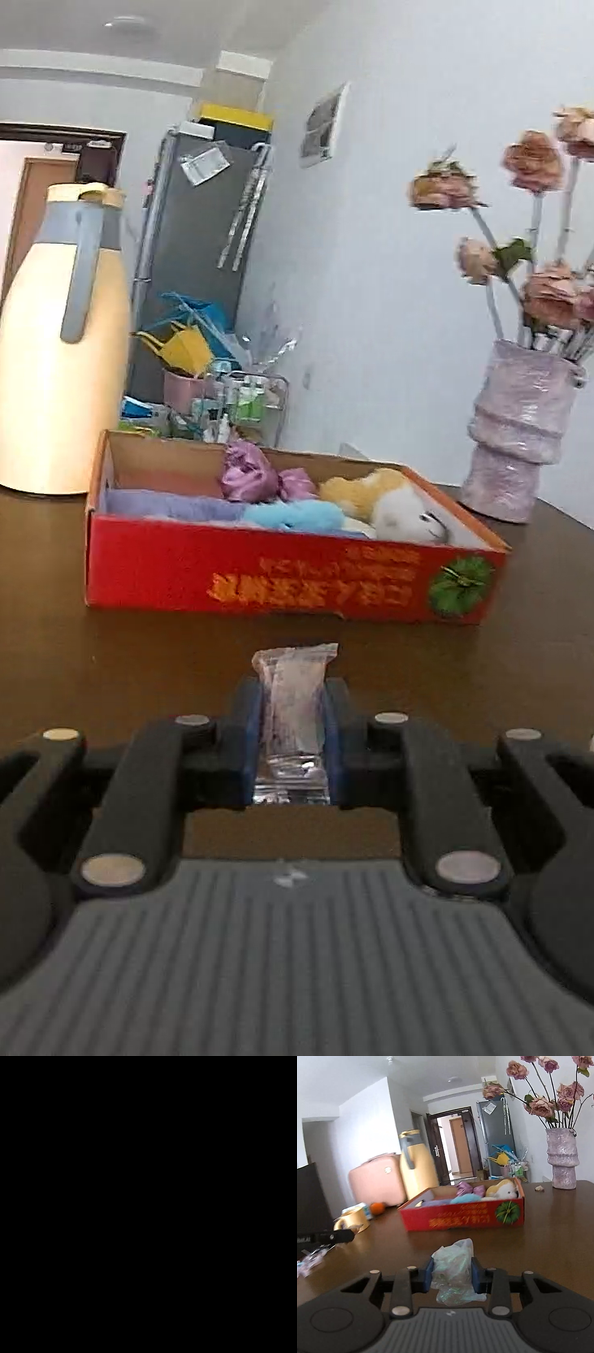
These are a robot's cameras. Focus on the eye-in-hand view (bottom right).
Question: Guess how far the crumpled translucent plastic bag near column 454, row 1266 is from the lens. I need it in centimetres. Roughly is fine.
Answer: 12 cm

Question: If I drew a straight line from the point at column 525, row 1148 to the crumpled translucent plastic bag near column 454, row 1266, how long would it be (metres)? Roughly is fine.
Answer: 2.32 m

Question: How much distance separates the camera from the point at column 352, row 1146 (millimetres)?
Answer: 2974 mm

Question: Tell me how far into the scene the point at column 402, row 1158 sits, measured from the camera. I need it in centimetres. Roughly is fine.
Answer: 63 cm

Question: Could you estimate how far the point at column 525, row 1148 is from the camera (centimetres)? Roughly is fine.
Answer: 202 cm

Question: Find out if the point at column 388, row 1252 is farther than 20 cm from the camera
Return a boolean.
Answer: True

